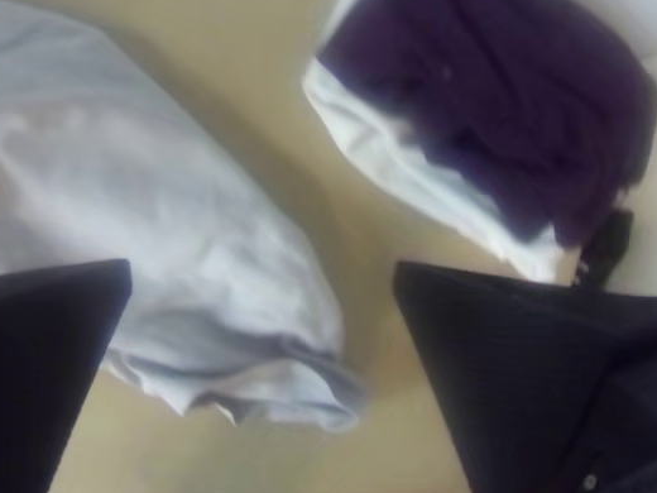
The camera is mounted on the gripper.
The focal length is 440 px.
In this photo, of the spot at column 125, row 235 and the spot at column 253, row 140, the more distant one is the spot at column 253, row 140.
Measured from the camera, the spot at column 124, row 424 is 0.273 metres away.
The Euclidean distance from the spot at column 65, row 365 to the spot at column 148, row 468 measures 0.269 metres.
